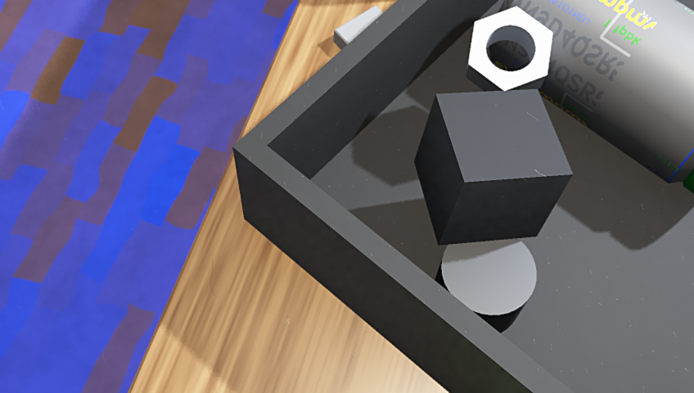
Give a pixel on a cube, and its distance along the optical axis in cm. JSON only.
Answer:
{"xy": [489, 165], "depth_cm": 36.8}

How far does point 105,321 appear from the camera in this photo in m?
1.053

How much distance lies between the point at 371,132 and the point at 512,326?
0.134 m

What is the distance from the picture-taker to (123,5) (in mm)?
1287

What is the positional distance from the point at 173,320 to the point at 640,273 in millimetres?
243

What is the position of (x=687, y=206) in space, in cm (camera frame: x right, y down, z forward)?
(18.7, 0.6, 46.1)

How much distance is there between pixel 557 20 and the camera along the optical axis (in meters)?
0.430

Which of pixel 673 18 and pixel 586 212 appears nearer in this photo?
pixel 673 18

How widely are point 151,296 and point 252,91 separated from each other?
13.29 inches

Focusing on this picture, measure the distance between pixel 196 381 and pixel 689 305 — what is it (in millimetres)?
253

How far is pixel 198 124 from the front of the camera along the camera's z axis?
3.910ft

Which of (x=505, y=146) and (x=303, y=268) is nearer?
(x=505, y=146)

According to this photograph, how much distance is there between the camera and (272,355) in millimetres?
417

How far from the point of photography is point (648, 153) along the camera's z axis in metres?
0.432

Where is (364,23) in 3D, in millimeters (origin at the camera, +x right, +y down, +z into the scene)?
(10, -103, 500)

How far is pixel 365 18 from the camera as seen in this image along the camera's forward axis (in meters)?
0.502

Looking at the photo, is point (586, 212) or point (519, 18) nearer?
point (519, 18)

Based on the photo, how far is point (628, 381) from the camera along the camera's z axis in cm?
41.5

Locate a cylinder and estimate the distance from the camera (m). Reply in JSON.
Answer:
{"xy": [489, 278], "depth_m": 0.400}
